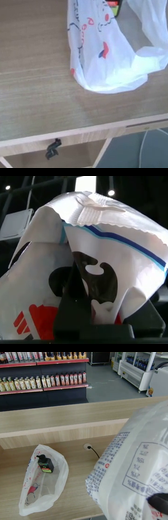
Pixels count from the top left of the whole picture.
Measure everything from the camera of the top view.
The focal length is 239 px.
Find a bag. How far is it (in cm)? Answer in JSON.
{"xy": [117, 66], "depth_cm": 32.4}
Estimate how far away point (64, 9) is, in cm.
54.9
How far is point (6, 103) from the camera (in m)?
0.417
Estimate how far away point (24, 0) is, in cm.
56.7
